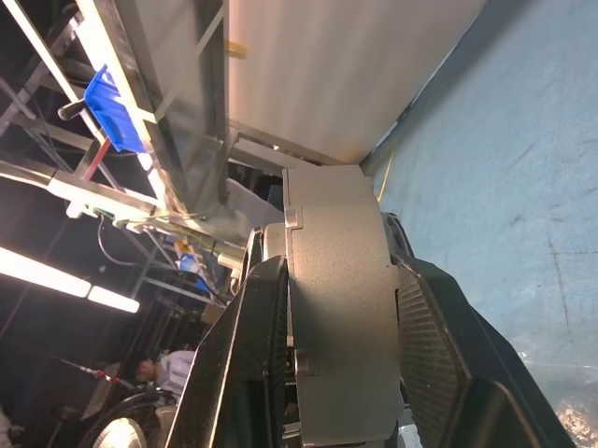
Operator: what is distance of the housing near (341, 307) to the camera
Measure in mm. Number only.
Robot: 88
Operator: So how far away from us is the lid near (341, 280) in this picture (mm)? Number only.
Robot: 89
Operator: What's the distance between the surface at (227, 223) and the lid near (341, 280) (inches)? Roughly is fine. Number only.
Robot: 36
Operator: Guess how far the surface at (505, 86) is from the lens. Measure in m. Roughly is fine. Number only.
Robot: 0.40
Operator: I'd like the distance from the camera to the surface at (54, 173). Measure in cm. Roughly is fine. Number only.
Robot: 84
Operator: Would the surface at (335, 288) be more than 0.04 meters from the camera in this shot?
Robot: yes
